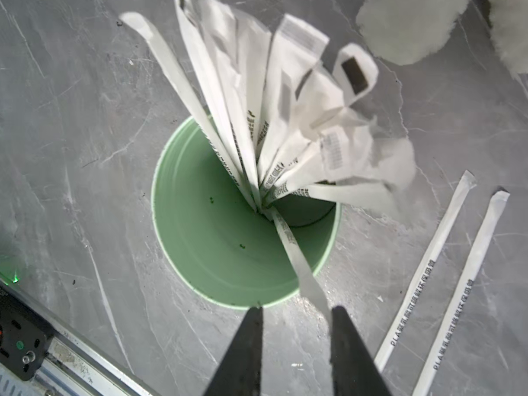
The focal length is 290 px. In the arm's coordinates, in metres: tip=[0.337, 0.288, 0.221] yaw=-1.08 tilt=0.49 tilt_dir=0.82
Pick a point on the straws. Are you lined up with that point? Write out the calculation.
Straws: pixel (241, 84)
Where the gripper would land: (289, 323)
Gap right in the picture ≈ -0.017 m
Gap up in the picture ≈ 0.074 m
Picture right, in the arm's axes = (cos(yaw), sin(yaw)) = (cos(-1.08), sin(-1.08)) = (0.471, -0.882)
Picture up, in the arm's axes = (-sin(yaw), cos(yaw)) = (0.882, 0.471)
Move = gap right · picture right + gap up · picture up = -0.017 · (0.471, -0.882) + 0.074 · (0.882, 0.471) = (0.057, 0.050) m
Goal = tip + move = (0.337, 0.288) + (0.057, 0.050) = (0.394, 0.338) m
Length of the move = √(0.057² + 0.050²) = 0.076 m
Lined up (within 0.02 m)? 0.076 ≥ 0.02, so no
